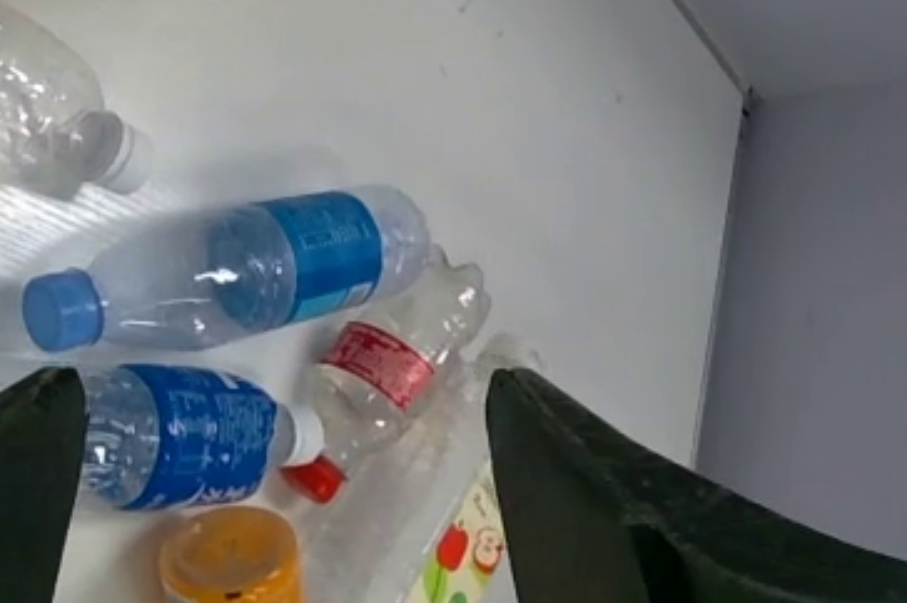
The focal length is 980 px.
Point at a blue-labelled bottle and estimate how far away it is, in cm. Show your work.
Location: (210, 277)
Opposite edges: (214, 213), (239, 338)
Size in pixels = √((239 − 214)² + (338 − 213)²) = 127 px
Physical size ≈ 5.8 cm
Depth = focal length × physical size ÷ size in pixels = 980 × 5.8 ÷ 127 = 44.8 cm
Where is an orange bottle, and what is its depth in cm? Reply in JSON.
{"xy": [227, 569], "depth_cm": 43.1}
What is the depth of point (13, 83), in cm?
41.8
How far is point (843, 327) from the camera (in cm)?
90.9
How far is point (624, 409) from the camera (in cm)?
80.7
